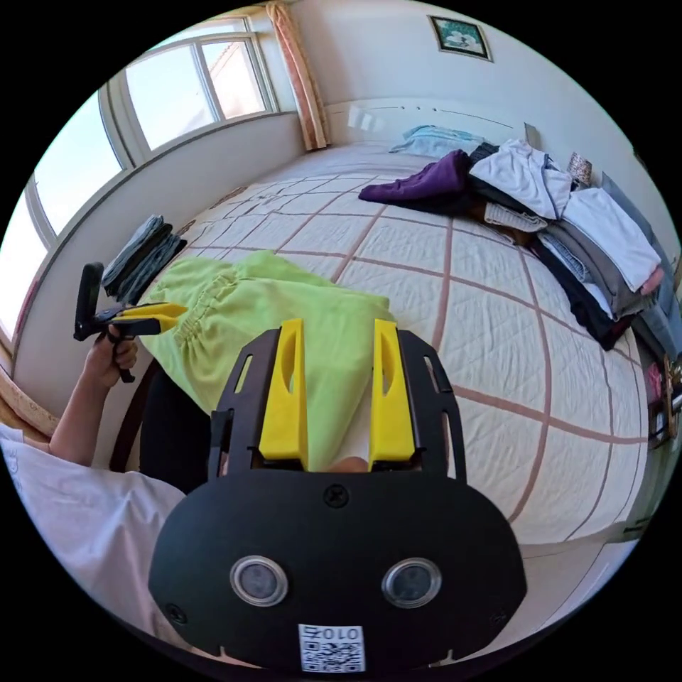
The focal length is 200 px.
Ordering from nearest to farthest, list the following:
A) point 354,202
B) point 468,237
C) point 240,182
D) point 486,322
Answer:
1. point 486,322
2. point 468,237
3. point 354,202
4. point 240,182

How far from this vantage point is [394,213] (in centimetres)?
43.1

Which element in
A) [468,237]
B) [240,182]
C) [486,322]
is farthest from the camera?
[240,182]

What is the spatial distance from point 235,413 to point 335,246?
1.284 feet

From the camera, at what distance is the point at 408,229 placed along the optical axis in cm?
38.3

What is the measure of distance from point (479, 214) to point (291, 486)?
0.584 metres

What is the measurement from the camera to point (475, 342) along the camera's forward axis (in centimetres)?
22.9

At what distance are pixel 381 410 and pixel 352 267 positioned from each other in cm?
31.2

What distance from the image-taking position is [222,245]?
51.3 cm

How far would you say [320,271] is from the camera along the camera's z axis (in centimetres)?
34.1

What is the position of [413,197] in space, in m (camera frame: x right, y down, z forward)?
(0.190, -0.392, 0.406)

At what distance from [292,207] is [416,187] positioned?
0.395m

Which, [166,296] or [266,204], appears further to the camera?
[266,204]

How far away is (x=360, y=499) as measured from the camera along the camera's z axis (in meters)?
0.044

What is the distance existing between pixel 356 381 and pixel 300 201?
0.680 metres

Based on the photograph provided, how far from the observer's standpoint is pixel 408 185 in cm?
42.2

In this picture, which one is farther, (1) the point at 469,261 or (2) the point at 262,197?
(2) the point at 262,197

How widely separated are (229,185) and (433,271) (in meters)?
1.491

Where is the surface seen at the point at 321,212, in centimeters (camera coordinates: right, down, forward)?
(-5.5, -38.9, 48.8)

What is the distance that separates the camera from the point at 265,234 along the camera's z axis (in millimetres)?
476

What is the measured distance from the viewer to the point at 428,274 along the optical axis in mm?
302

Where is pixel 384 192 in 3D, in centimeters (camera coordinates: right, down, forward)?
(12.5, -44.2, 45.2)
